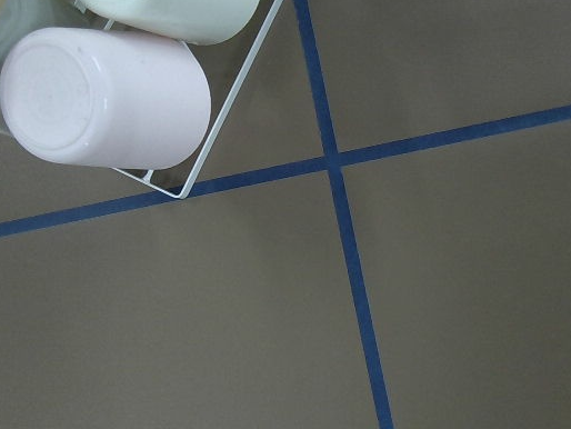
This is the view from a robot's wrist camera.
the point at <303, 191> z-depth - 37 cm
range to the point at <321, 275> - 37 cm
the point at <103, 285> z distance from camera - 38 cm
